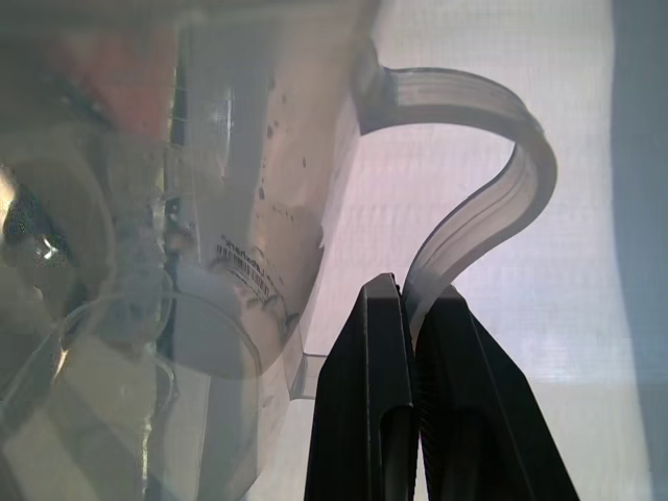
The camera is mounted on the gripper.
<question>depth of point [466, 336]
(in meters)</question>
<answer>Approx. 0.071 m.</answer>
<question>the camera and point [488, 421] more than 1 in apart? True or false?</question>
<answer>True.</answer>
